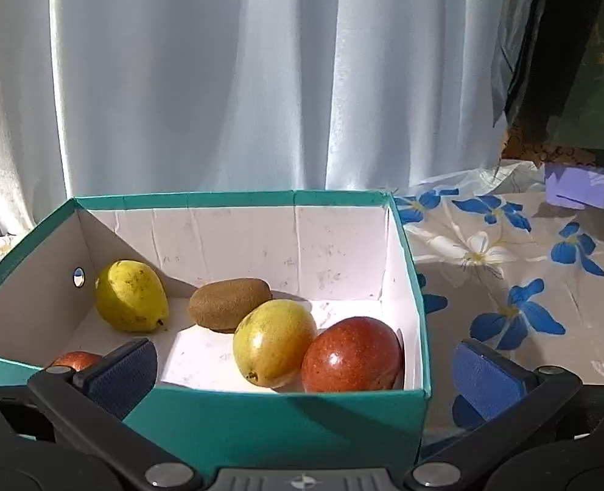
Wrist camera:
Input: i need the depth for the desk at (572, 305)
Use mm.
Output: approx. 376 millimeters
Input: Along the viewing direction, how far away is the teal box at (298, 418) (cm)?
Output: approx. 19.1 centimeters
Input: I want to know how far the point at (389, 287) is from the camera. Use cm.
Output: approx. 36.5 centimeters
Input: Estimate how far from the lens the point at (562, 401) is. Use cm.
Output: approx. 7.2 centimeters
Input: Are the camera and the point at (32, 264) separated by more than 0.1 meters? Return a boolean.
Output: true
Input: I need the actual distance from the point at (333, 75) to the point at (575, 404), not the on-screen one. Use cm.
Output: approx. 52.5 centimeters
